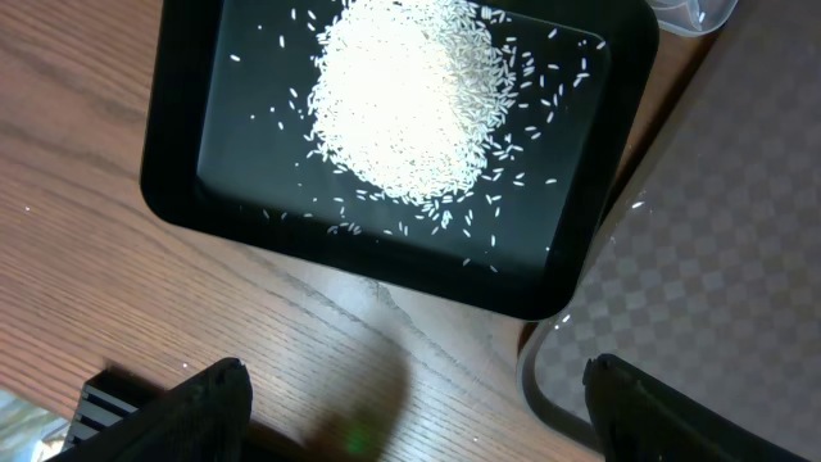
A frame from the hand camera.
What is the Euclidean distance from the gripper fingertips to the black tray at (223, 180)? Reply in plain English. 243mm, roughly.
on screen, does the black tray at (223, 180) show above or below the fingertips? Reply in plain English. The black tray at (223, 180) appears above the fingertips in the photo.
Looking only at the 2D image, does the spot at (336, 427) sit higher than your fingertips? No.
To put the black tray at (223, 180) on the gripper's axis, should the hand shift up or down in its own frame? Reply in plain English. It's down in the gripper's frame.
